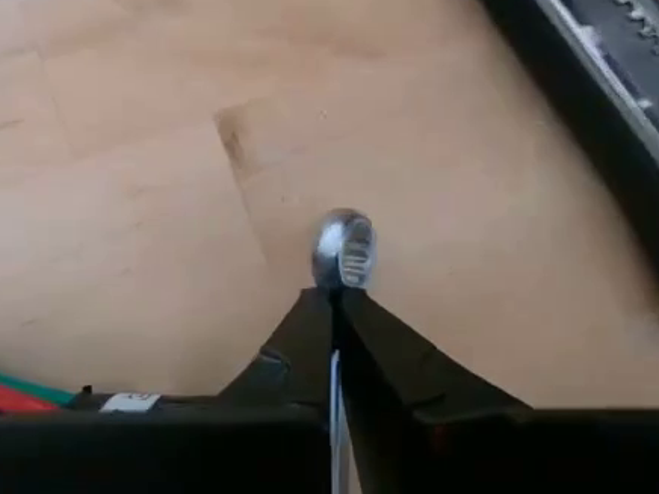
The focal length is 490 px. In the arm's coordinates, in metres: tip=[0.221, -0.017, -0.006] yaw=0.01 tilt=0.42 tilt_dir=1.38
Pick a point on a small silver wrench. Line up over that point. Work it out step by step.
Small silver wrench: pixel (342, 250)
Where the gripper would land: (324, 308)
Gap right in the picture ≈ 0.003 m
Gap up in the picture ≈ 0.014 m
Picture right, in the arm's axes = (cos(yaw), sin(yaw)) = (cos(0.01), sin(0.01)) = (1.000, 0.010)
Picture up, in the arm's axes = (-sin(yaw), cos(yaw)) = (-0.010, 1.000)
Move = gap right · picture right + gap up · picture up = 0.003 · (1.000, 0.010) + 0.014 · (-0.010, 1.000) = (0.003, 0.014) m
New position = tip + move = (0.221, -0.017) + (0.003, 0.014) = (0.224, -0.003) m
Distance to move = √(0.003² + 0.014²) = 0.014 m
Lined up already (within 0.02 m)? 0.014 < 0.02, so yes
